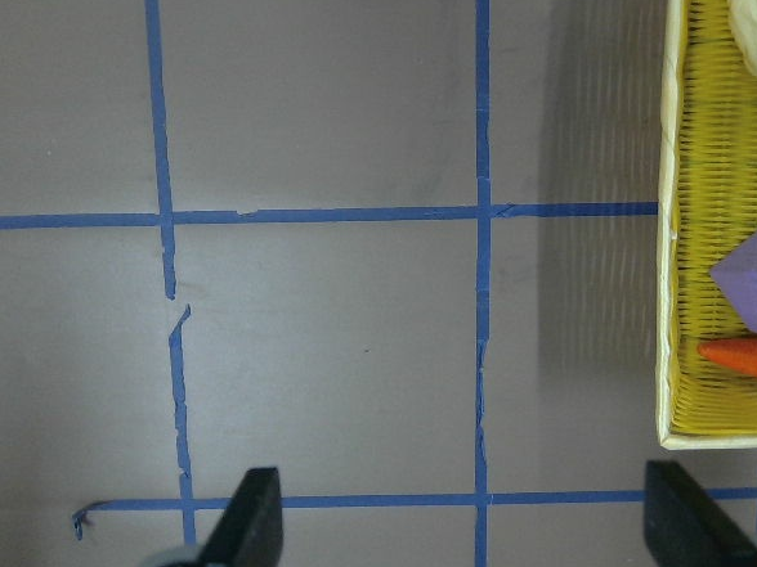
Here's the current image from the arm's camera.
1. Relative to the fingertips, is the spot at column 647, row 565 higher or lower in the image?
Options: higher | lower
lower
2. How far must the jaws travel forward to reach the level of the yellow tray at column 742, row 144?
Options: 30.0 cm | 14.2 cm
30.0 cm
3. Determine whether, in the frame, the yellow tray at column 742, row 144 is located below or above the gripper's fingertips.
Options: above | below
above
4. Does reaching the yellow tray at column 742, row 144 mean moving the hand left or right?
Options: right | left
right
